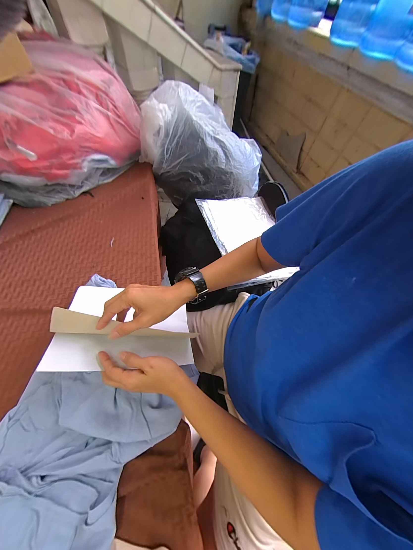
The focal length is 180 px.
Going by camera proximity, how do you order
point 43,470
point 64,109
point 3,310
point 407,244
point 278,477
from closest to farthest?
point 407,244 → point 278,477 → point 43,470 → point 3,310 → point 64,109

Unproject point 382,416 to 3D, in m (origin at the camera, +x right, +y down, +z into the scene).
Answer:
(0.166, 0.133, 0.168)

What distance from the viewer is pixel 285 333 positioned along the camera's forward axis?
0.809 feet

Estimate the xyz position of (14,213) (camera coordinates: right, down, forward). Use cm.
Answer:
(-57.8, -18.7, 53.6)

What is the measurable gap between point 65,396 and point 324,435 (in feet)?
1.366

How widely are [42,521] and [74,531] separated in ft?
0.165

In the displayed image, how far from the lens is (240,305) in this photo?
520 mm

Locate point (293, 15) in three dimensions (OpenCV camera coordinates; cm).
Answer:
(68.1, -203.1, 139.5)

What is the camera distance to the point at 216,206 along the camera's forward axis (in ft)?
2.051

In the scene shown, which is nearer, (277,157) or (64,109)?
(64,109)

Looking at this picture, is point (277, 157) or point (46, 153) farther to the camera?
point (277, 157)

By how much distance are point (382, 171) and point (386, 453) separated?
0.842 ft

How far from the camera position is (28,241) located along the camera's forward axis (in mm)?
518

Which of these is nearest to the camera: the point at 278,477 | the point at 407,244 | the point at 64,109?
the point at 407,244

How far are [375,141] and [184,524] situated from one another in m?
2.015

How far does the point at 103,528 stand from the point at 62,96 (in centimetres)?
89.3

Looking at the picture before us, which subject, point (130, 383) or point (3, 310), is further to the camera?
point (3, 310)

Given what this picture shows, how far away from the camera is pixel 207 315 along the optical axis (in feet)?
1.716

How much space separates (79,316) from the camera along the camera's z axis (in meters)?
0.305

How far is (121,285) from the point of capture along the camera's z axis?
47.7cm

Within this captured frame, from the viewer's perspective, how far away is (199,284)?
326 mm

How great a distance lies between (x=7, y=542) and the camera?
24.8cm

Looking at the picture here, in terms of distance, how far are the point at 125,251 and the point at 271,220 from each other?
1.600 ft
